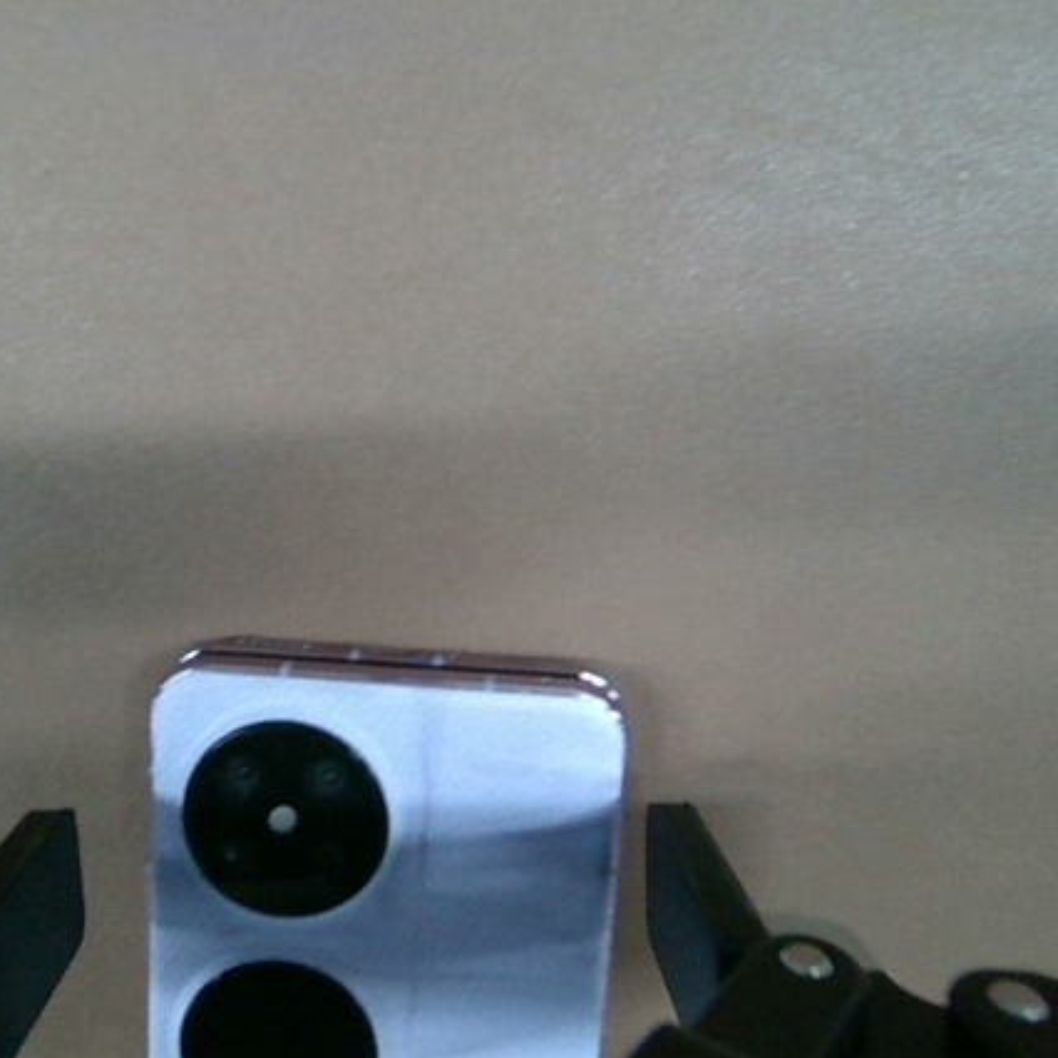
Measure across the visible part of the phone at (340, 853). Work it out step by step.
Real size ≈ 6.9 cm
Opposite edges: (153, 851), (617, 856)
Apparent size = sqrt((617 - 153)^2 + (856 - 851)^2) = 464 px
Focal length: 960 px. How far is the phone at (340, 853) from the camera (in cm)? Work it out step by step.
Distance from the camera = focal length * real size / apparent size = 960 * 6.9 / 464 = 14.3 cm
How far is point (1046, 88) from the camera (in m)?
0.139
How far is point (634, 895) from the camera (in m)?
0.156
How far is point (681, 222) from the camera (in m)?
0.144
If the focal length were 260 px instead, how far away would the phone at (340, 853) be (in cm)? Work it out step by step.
Distance from the camera = focal length * real size / apparent size = 260 * 6.9 / 464 = 3.9 cm
